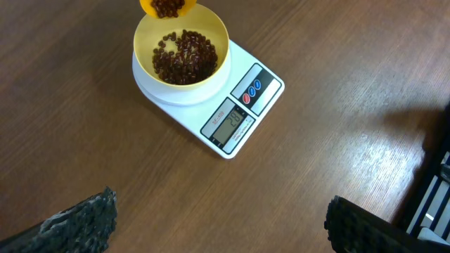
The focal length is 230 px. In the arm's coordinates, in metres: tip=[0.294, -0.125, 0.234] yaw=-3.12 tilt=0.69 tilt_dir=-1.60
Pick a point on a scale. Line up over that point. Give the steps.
Scale: at (221, 109)
Where the gripper would land: (217, 189)
Offset right in the image ≈ 0.003 m
Offset up in the image ≈ 0.114 m
Image right, in the arm's axes = (cos(yaw), sin(yaw)) = (cos(-3.12), sin(-3.12)) = (-1.000, -0.022)
Image up, in the arm's axes = (-sin(yaw), cos(yaw)) = (0.022, -1.000)
Move = offset right · image right + offset up · image up = 0.003 · (-1.000, -0.022) + 0.114 · (0.022, -1.000) = (0.000, -0.114) m
Target = tip + move = (0.294, -0.125) + (0.000, -0.114) = (0.294, -0.239) m
Distance to move = √(0.000² + (-0.114)²) = 0.114 m
Lined up already (within 0.02 m)? 0.114 ≥ 0.02, so no
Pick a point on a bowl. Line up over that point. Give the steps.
Bowl: at (200, 21)
Where the gripper would land: (217, 189)
Offset right in the image ≈ -0.029 m
Offset up in the image ≈ 0.230 m
Image right, in the arm's axes = (cos(yaw), sin(yaw)) = (cos(-3.12), sin(-3.12)) = (-1.000, -0.022)
Image up, in the arm's axes = (-sin(yaw), cos(yaw)) = (0.022, -1.000)
Move = offset right · image right + offset up · image up = -0.029 · (-1.000, -0.022) + 0.230 · (0.022, -1.000) = (0.034, -0.229) m
Target = tip + move = (0.294, -0.125) + (0.034, -0.229) = (0.328, -0.354) m
Distance to move = √(0.034² + (-0.229)²) = 0.232 m
Lined up already (within 0.02 m)? 0.232 ≥ 0.02, so no
